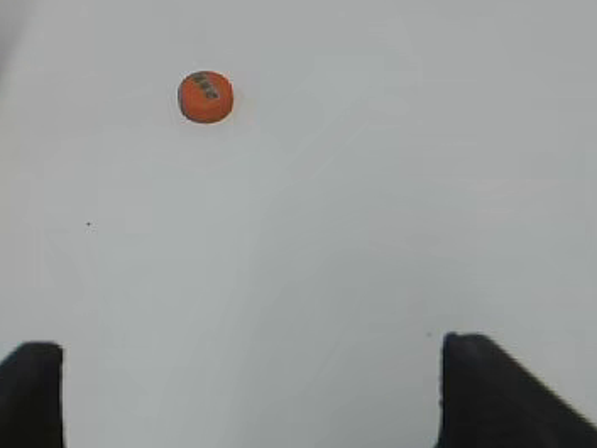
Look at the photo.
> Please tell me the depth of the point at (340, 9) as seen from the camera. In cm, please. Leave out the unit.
51.9
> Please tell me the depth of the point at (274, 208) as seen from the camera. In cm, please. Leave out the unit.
42.3
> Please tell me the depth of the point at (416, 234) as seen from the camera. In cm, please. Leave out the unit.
42.0
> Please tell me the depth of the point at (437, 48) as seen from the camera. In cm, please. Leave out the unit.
50.4
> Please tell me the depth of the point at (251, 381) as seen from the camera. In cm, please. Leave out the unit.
36.6
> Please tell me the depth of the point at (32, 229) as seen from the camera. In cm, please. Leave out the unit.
40.4
